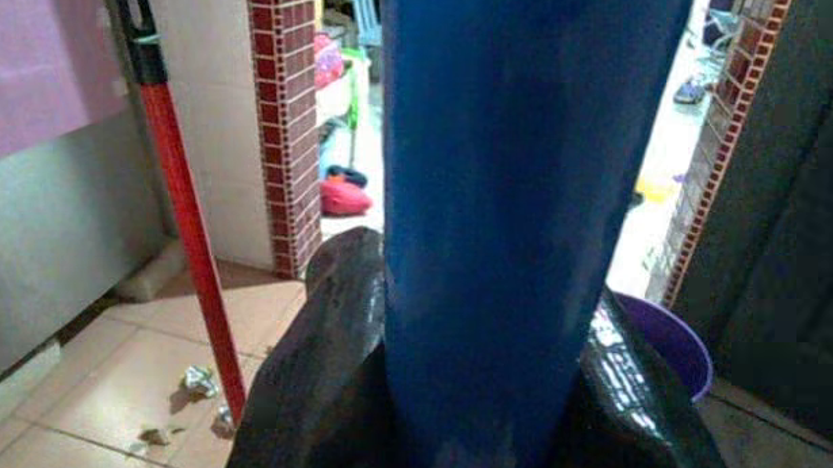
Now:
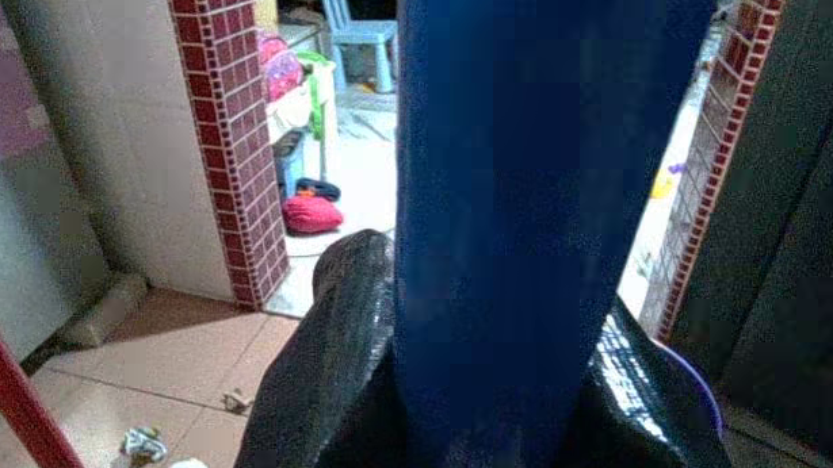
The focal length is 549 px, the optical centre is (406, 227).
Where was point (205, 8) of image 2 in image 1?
[278, 1]
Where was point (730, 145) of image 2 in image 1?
[730, 146]
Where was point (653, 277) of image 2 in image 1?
[654, 270]
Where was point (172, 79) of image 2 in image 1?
[242, 61]
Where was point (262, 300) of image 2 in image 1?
[298, 270]
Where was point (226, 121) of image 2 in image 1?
[286, 102]
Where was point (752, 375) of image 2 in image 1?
[740, 353]
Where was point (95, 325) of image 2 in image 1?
[148, 282]
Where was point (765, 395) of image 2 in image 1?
[751, 371]
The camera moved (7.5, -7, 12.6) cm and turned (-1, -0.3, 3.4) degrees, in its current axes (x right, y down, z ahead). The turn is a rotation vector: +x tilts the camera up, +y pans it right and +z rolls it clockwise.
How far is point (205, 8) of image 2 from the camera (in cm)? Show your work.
Match in image 1: (278, 1)
Lens distortion: small
With the camera's turn undone = (278, 1) rotated by (1, 0.3, -3.4) degrees = (267, -2)
Parallax in x = 267 − 205 = 62 px
Pixels from centre = 267 − 406 = -139 px
Depth = (focal length × move right − pixels from centre × move ahead) / parallax = (549 × 7.5 − (-139) × 12.6) / 62 = (4117.5 − (-1751.4)) / 62 = 5868.9 / 62 = 94.7 cm
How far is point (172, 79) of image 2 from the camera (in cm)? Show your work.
Match in image 1: (242, 61)
Lens distortion: small
With the camera's turn undone = (242, 61) rotated by (1, 0.3, -3.4) degrees = (234, 61)
Parallax in x = 234 − 172 = 62 px
Pixels from centre = 234 − 406 = -172 px
Depth = (focal length × move right − pixels from centre × move ahead) / parallax = (549 × 7.5 − (-172) × 12.6) / 62 = (4117.5 − (-2167.2)) / 62 = 6284.7 / 62 = 101.4 cm
